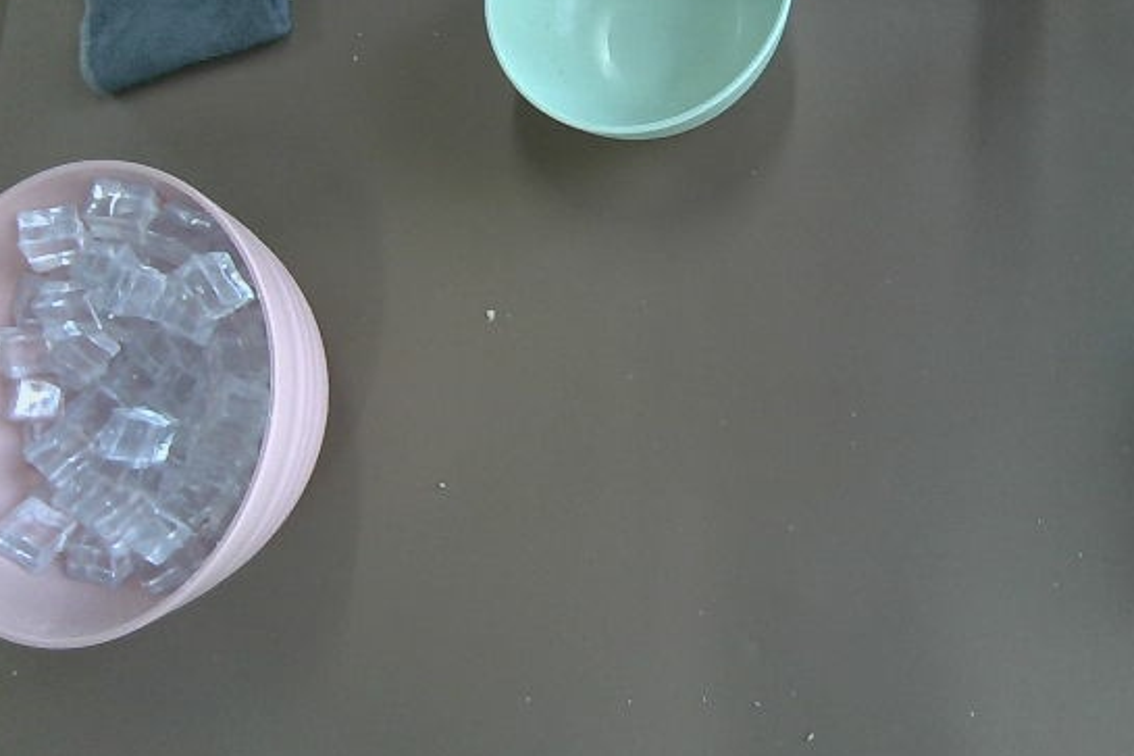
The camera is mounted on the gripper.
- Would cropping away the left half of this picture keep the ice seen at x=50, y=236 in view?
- No
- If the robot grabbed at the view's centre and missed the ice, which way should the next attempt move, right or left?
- Left
